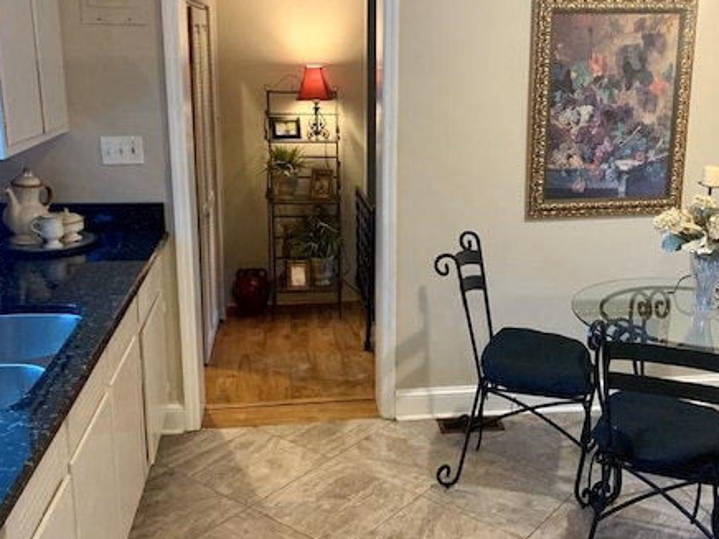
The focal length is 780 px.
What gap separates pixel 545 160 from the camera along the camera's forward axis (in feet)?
10.6

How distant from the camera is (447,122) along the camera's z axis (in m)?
3.16

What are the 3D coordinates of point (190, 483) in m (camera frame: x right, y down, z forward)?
(-0.63, 0.81, 3.00)

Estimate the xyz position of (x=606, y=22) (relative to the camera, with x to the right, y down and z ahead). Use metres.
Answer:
(1.00, -1.01, 3.09)

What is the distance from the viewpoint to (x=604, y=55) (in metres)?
3.12

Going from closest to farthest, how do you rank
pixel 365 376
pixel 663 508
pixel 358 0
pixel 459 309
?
pixel 663 508
pixel 459 309
pixel 365 376
pixel 358 0

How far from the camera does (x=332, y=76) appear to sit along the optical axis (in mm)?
4951

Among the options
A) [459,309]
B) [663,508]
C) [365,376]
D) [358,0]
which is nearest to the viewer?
[663,508]

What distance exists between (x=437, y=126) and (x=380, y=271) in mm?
678

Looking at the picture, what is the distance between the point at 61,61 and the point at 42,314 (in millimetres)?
1125

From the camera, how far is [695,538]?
2611mm

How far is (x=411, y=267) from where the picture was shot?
332 centimetres

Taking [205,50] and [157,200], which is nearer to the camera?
[157,200]

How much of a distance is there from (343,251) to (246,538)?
2.70 m

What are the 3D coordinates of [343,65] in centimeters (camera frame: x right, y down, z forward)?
(-10, -130, 494)

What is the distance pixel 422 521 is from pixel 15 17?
2.12 meters

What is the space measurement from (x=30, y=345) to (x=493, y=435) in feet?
6.20

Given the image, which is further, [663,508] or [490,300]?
[490,300]

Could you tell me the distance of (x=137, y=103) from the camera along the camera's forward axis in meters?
3.06

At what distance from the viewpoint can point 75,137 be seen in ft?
10.1

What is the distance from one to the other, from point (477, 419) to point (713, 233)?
133 cm

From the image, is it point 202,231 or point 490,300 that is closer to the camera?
point 490,300

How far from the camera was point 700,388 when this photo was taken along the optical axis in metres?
2.05
